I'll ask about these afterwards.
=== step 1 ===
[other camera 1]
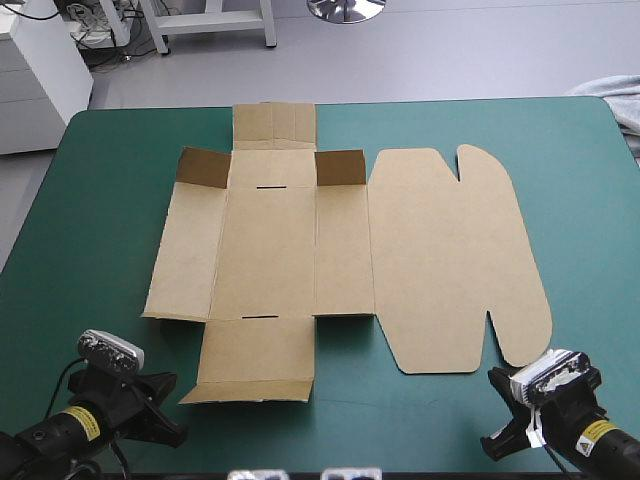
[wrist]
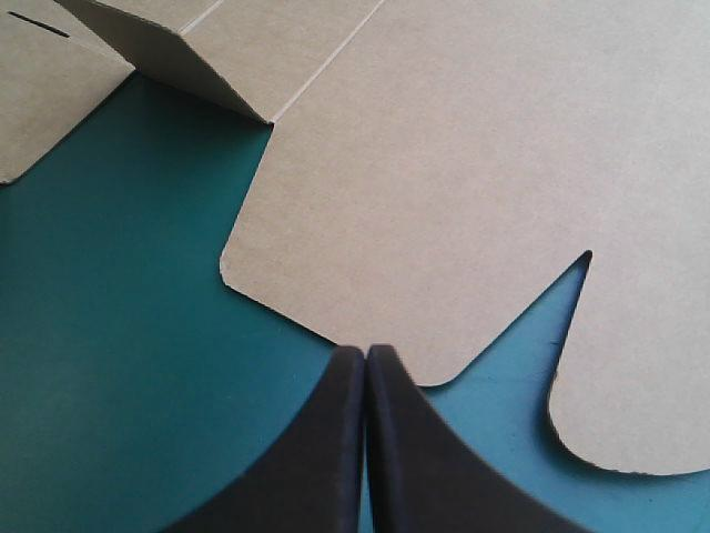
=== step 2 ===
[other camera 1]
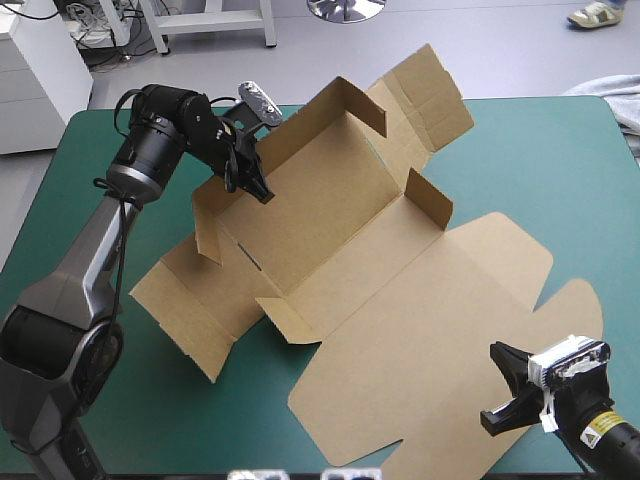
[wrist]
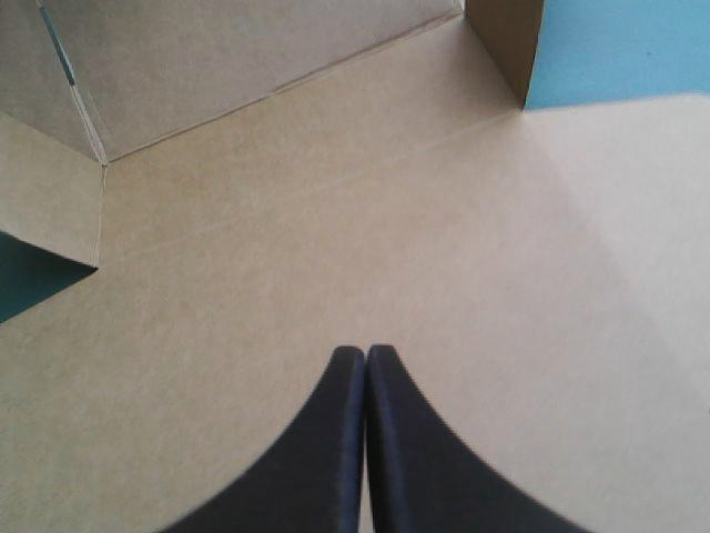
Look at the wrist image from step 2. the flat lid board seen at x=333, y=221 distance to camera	34.3 cm
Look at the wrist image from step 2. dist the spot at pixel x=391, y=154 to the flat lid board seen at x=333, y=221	6.8 cm
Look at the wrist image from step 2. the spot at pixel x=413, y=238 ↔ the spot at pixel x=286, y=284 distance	8.0 cm
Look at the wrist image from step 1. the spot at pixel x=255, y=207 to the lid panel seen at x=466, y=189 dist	10.5 cm
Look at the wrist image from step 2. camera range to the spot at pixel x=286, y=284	31.5 cm
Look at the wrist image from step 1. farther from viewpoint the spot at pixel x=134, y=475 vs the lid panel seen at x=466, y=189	the lid panel seen at x=466, y=189
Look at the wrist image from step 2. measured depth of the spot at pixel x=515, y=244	31.5 cm
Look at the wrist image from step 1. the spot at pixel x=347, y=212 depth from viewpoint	26.7 cm
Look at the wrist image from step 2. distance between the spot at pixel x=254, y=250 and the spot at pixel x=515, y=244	15.5 cm
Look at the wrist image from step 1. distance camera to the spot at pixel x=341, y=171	28.1 cm
